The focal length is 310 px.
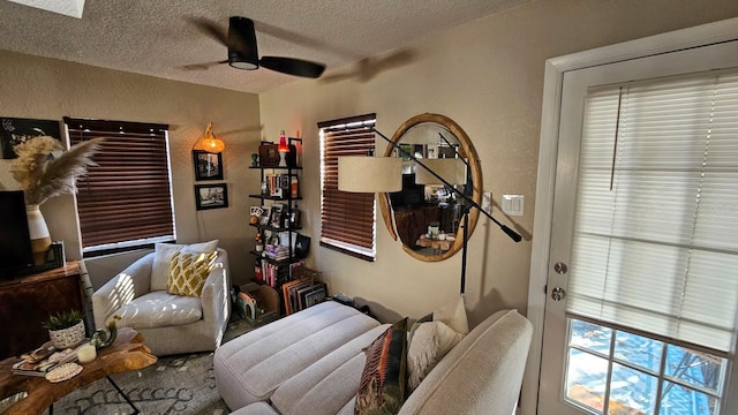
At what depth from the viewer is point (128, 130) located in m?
2.97

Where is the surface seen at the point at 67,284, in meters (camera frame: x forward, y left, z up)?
(2.42, 2.39, -0.61)

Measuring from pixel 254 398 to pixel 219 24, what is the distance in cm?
223

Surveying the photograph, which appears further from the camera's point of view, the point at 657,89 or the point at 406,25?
the point at 406,25

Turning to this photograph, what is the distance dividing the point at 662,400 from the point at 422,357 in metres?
1.22

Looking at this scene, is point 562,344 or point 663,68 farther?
point 562,344

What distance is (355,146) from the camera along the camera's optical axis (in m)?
2.75

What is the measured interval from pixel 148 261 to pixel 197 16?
88.4 inches

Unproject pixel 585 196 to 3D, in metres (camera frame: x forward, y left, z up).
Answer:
(1.59, -1.12, 0.06)

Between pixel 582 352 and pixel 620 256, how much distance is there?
22.4 inches

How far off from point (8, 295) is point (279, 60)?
2.60 metres

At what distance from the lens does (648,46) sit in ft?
4.41

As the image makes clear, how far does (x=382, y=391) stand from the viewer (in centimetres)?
119

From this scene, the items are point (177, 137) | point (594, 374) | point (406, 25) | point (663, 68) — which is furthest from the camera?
point (177, 137)

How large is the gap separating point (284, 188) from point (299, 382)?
200 centimetres

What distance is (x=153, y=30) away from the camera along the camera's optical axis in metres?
2.01

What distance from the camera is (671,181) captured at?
53.5 inches

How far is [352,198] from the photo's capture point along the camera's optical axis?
9.27 feet

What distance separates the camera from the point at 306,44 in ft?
7.34

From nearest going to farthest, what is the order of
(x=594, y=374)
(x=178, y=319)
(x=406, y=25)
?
(x=594, y=374), (x=406, y=25), (x=178, y=319)

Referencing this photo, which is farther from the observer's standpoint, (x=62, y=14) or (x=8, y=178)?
(x=8, y=178)

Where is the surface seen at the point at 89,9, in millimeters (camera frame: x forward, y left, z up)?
(1735, 1588, 1123)

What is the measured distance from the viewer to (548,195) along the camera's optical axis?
65.9 inches
